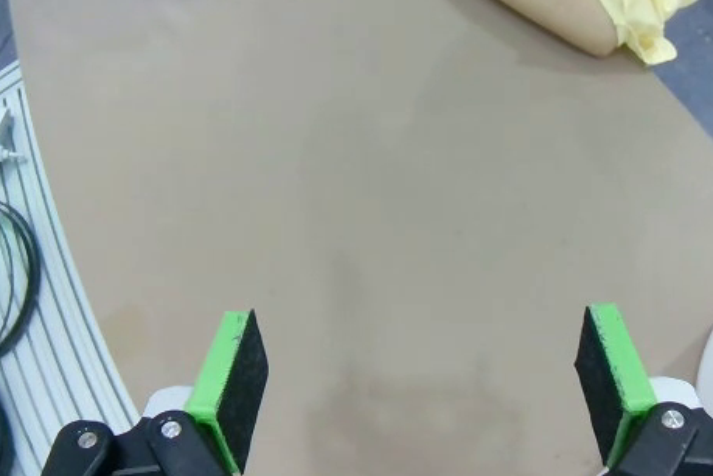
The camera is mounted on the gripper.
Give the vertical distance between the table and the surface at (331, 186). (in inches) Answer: Measured up from the table, the surface at (331, 186) is at 0.0 in.
